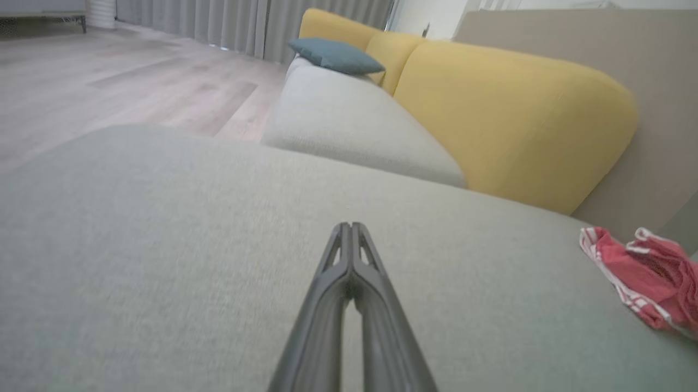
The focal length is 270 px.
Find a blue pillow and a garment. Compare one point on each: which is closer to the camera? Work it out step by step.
Blue pillow: pixel (333, 55), depth ~ 154.1 cm
Garment: pixel (643, 259), depth ~ 35.8 cm
Comparison: 35.8 < 154.1
Answer: garment
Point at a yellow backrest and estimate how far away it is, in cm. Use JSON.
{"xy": [529, 116], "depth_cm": 63.6}
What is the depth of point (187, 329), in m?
0.174
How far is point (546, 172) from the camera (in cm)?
66.3
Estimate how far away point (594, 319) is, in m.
0.293
